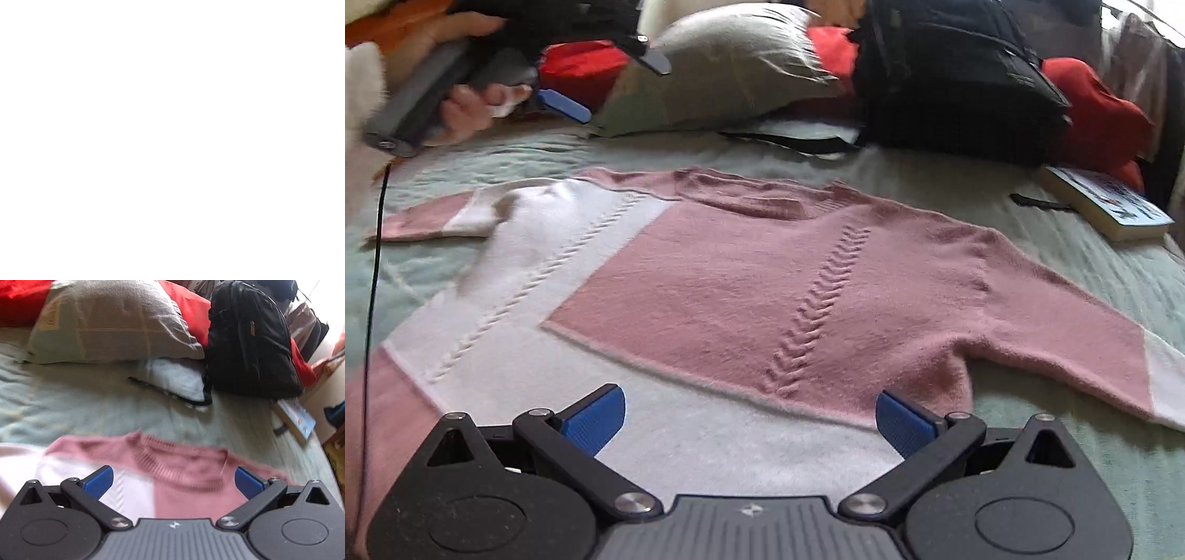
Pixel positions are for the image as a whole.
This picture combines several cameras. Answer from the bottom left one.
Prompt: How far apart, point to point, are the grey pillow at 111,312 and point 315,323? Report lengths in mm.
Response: about 1942 millimeters

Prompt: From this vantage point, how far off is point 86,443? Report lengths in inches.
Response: about 10.1 inches

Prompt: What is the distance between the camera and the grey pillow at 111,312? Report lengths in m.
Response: about 0.364 meters

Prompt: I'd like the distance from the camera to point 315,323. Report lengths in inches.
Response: about 49.4 inches

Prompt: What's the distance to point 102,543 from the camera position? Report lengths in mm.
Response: about 49 millimeters

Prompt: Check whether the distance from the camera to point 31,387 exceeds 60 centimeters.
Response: no

